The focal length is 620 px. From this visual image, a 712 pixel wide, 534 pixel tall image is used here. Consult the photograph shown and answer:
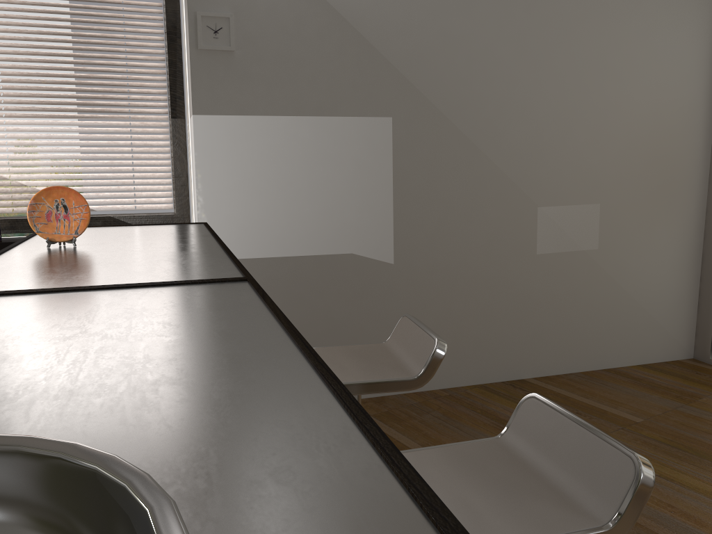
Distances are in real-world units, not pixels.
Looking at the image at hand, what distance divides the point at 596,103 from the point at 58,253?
3.30m

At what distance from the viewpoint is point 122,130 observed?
3360 millimetres

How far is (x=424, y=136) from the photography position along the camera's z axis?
140 inches

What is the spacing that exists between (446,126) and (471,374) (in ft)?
5.05

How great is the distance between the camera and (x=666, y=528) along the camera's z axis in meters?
2.37

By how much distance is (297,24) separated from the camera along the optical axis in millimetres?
3254

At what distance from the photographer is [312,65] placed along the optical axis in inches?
130

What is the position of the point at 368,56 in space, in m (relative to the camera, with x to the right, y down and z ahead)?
(0.07, -1.16, 3.39)

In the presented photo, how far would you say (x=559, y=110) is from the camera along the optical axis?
150 inches

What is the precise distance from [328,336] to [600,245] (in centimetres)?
191

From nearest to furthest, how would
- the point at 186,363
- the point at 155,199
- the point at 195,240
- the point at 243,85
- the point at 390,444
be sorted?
the point at 390,444
the point at 186,363
the point at 195,240
the point at 243,85
the point at 155,199

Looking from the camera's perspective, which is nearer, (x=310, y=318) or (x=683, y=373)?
(x=310, y=318)

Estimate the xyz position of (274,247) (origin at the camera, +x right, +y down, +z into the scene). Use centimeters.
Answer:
(-45, -11, 340)

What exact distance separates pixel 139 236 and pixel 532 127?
2.52 m

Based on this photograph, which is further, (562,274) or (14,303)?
(562,274)

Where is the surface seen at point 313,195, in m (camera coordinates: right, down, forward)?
(-0.24, -0.40, 3.42)

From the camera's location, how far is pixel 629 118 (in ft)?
13.0

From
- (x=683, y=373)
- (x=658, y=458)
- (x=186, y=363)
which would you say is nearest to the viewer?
(x=186, y=363)

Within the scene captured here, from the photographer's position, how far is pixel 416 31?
11.3 feet

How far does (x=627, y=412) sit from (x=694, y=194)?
5.60 ft

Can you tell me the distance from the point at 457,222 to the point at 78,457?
350cm

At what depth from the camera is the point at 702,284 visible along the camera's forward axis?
4.33 meters

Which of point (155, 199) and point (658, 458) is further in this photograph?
point (155, 199)
